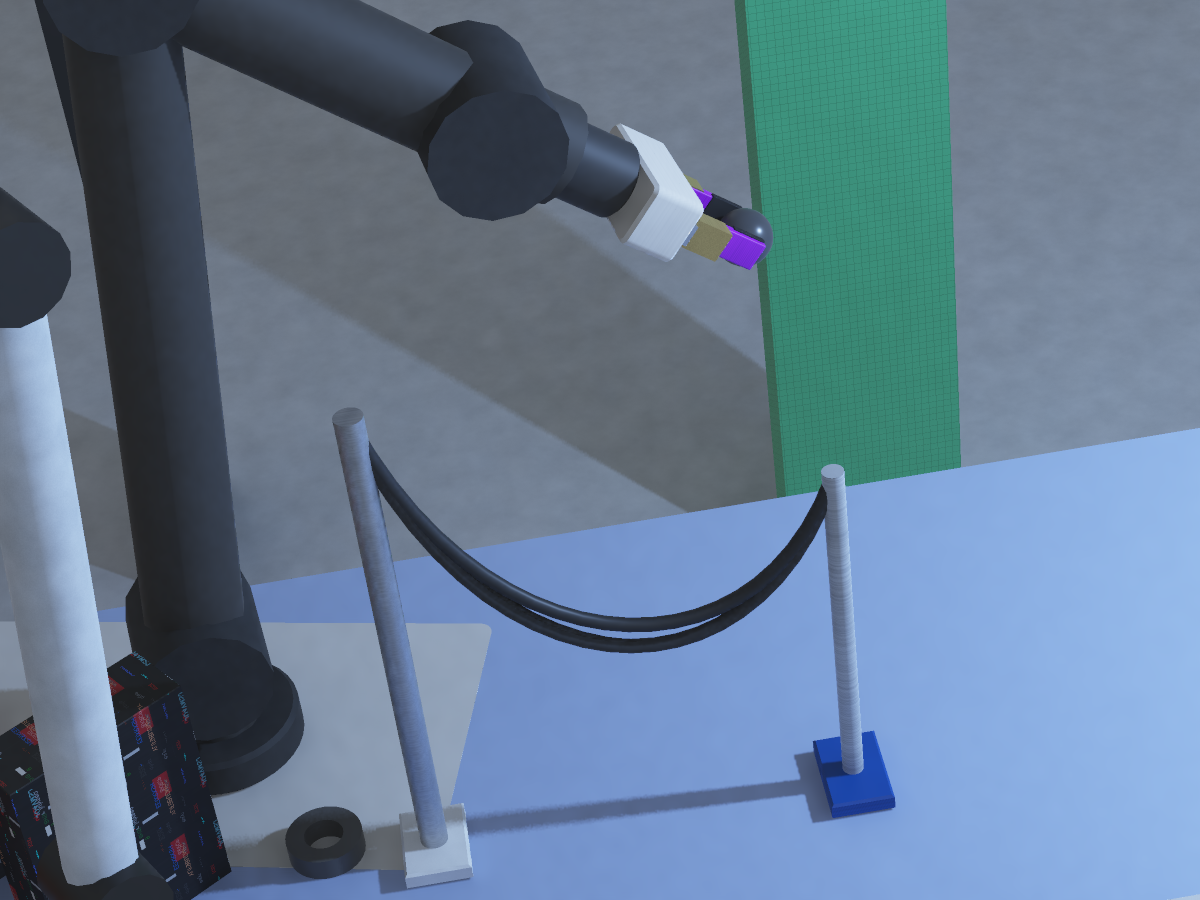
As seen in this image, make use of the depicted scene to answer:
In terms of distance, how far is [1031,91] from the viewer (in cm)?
456.3

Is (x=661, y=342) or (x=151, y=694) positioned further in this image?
(x=661, y=342)

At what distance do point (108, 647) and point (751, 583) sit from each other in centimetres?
67.1

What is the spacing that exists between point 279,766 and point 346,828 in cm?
11.3

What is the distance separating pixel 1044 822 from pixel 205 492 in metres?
0.705

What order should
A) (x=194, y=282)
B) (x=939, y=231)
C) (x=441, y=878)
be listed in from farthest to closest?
(x=939, y=231), (x=441, y=878), (x=194, y=282)

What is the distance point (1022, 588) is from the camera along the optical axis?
7.582 feet

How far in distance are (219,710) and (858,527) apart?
607mm

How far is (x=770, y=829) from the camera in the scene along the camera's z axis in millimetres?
2114

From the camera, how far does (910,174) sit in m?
3.269

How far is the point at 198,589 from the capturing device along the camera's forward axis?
211.8 centimetres

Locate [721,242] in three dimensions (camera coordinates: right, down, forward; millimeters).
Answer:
(94, -160, 2058)

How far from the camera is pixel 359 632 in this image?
2359 millimetres

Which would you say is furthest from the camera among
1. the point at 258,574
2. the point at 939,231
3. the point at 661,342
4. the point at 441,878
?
the point at 661,342

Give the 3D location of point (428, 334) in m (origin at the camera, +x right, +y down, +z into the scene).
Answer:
(-0.269, -0.181, 4.173)

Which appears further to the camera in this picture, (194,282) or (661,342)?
(661,342)

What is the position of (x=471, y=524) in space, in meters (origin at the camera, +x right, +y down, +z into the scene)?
(-0.182, 0.106, 3.781)

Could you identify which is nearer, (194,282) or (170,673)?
(194,282)

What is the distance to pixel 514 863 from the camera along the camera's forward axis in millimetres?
2115

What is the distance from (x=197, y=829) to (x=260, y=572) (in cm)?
166.6

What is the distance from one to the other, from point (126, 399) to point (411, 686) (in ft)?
1.006

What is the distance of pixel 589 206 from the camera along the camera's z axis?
6.657 feet

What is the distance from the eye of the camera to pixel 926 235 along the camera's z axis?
3.326m
